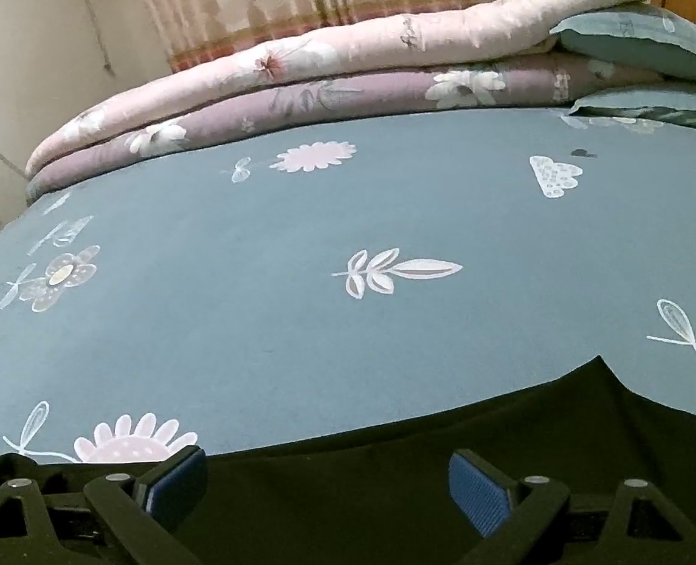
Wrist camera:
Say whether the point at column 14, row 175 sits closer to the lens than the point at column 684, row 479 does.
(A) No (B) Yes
A
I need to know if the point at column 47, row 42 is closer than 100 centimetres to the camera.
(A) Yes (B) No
B
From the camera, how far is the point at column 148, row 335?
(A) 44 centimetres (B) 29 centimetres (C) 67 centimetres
A
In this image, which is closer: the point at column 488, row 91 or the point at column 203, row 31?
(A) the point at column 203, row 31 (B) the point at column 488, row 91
B
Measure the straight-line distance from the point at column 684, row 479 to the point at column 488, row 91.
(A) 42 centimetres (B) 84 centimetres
B
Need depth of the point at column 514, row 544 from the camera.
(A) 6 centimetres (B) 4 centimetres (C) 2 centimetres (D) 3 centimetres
A
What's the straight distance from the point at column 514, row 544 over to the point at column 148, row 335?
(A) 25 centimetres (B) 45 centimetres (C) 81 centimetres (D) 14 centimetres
B
